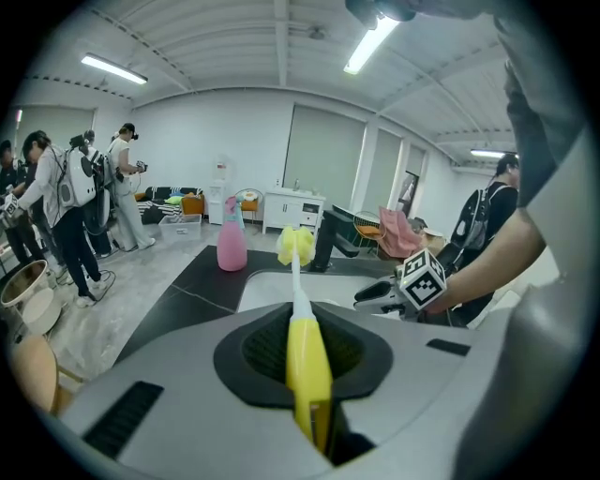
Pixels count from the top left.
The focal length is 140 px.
**Question:** Could you estimate how far point x=405, y=247 is from the camera, in meters? A rough figure will do.
**Answer:** Roughly 1.9 m.

**Question:** How much distance separates the camera from point x=237, y=192, in meters? A rough figure will do.
**Answer:** Roughly 2.6 m.

**Question:** Tell me how far into the scene point x=382, y=195 sits, measured from the camera. Answer in meters. A rough figure will do.
**Answer:** Roughly 3.0 m.

**Question:** How far away from the viewer does point x=344, y=118 sit, in meters? A rough figure will do.
**Answer:** Roughly 2.3 m.

**Question:** Range to point x=388, y=225, in meters? A rough figure will do.
**Answer:** Roughly 2.2 m.

**Question:** the depth at point x=397, y=262, in meters? A rough figure will do.
**Answer:** Roughly 0.6 m.

**Question:** Is point x=322, y=290 less than 0.1 m out from the lens? Write 1 for yes and 0 for no.
**Answer:** 0

